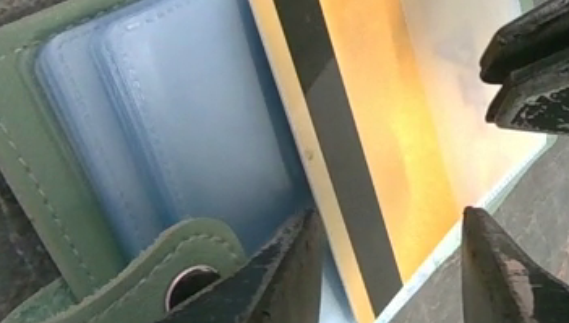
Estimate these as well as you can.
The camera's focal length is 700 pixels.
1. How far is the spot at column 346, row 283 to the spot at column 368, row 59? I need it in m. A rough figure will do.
0.05 metres.
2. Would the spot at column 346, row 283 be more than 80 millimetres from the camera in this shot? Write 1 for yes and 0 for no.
1
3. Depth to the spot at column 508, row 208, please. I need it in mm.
227 millimetres.
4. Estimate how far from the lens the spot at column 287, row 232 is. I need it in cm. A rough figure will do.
13 centimetres.
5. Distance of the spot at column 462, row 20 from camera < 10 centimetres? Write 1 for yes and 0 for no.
0
